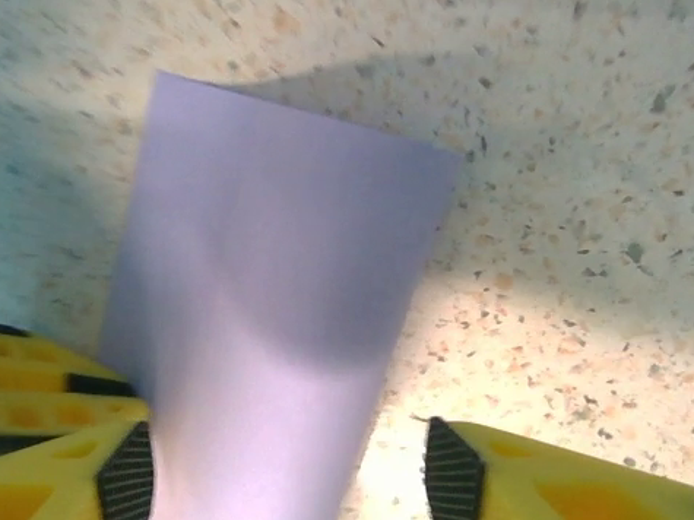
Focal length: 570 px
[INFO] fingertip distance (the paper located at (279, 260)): 2.6 inches.
